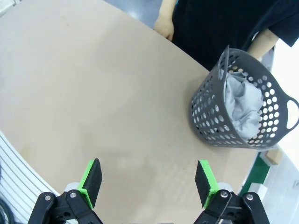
- Let me know whether the black basket at (x=210, y=128) is farther from the camera than 300 millimetres. True or false?
- true
- How much further from the lens than pixel (x=15, y=130) is pixel (x=181, y=16), in millimeters?
- ~146 millimetres
- What's the range from the camera to pixel (x=115, y=197), in millimeters?
- ~402 millimetres
